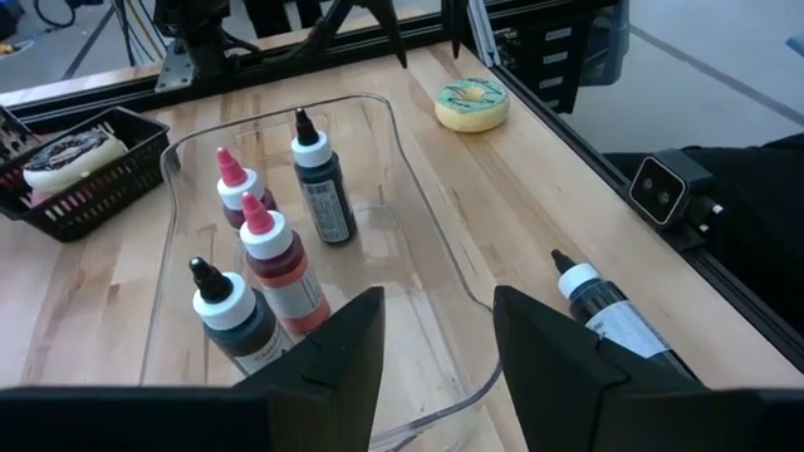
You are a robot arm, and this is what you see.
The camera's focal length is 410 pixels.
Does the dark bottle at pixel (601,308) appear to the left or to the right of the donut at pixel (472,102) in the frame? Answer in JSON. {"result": "right"}
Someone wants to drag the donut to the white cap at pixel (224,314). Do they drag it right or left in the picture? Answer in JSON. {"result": "left"}
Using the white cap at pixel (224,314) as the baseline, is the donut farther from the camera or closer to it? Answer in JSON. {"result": "farther"}
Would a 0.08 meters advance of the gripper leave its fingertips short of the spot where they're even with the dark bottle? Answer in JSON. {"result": true}
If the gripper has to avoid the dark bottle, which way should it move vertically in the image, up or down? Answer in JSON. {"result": "up"}
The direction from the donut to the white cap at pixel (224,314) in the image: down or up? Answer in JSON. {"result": "down"}
